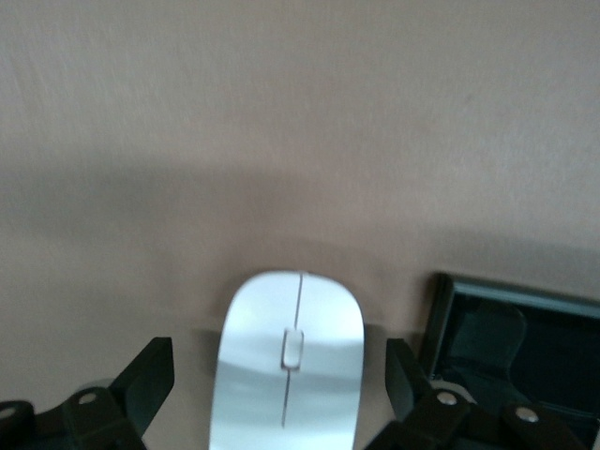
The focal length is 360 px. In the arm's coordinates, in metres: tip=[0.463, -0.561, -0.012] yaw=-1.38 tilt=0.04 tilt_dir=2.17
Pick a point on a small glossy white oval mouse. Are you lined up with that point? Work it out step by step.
Small glossy white oval mouse: at (288, 366)
Where the gripper would land: (280, 366)
Gap right in the image ~ 0.006 m
Gap up in the image ~ 0.016 m
Image right, in the arm's axes = (cos(yaw), sin(yaw)) = (cos(-1.38), sin(-1.38)) = (0.190, -0.982)
Image up, in the arm's axes = (-sin(yaw), cos(yaw)) = (0.982, 0.190)
Move = gap right * image right + gap up * image up = 0.006 * (0.190, -0.982) + 0.016 * (0.982, 0.190) = (0.017, -0.003) m
New position = tip + move = (0.463, -0.561) + (0.017, -0.003) = (0.480, -0.564) m
Distance to move = sqrt(0.017**2 + (-0.003)**2) = 0.017 m
Lined up (within 0.02 m)? 0.017 < 0.02, so yes
